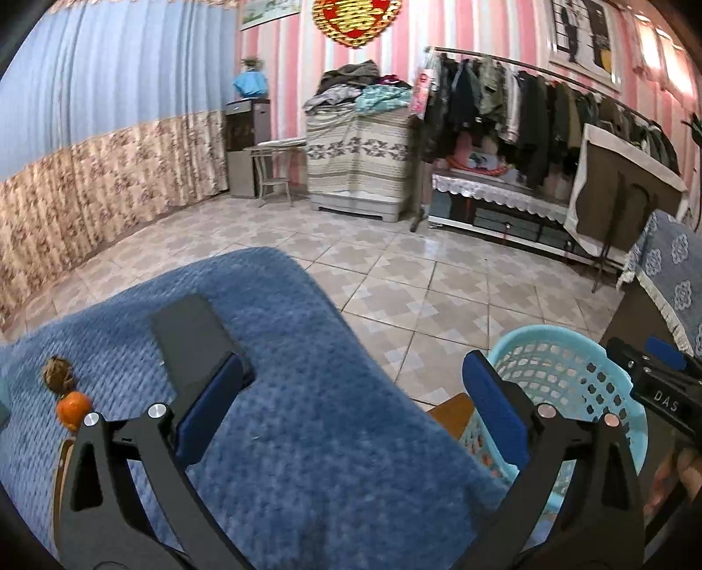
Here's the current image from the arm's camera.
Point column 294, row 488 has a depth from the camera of 14.5 centimeters.
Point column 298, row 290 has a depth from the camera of 34.2 centimeters.
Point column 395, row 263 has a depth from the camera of 144.5 centimeters.
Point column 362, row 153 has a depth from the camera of 175.2 centimeters.
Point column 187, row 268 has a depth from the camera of 35.3 centimeters.
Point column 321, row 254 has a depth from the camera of 151.2 centimeters.
